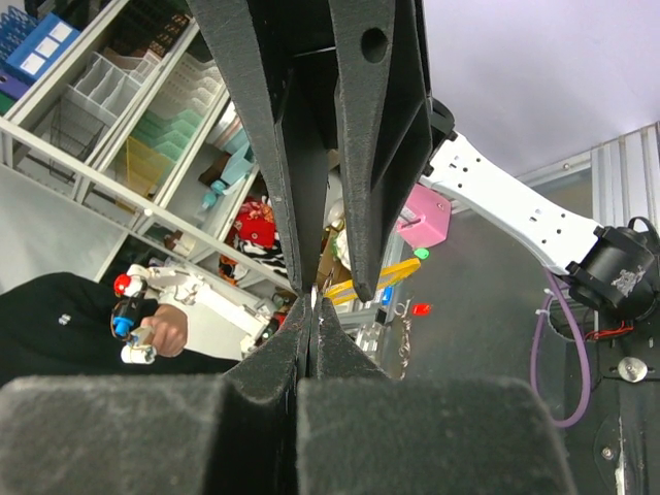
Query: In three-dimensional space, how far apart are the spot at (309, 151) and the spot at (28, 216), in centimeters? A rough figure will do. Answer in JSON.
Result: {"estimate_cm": 249}
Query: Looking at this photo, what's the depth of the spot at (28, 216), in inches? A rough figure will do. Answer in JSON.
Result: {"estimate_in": 82}
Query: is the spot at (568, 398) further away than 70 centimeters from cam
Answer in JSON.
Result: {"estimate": false}
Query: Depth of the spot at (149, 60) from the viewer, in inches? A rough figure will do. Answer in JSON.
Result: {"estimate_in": 80}
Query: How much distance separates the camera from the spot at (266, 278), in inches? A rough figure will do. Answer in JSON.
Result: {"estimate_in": 90}
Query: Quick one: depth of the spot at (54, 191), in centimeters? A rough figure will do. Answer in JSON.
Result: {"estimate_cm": 193}
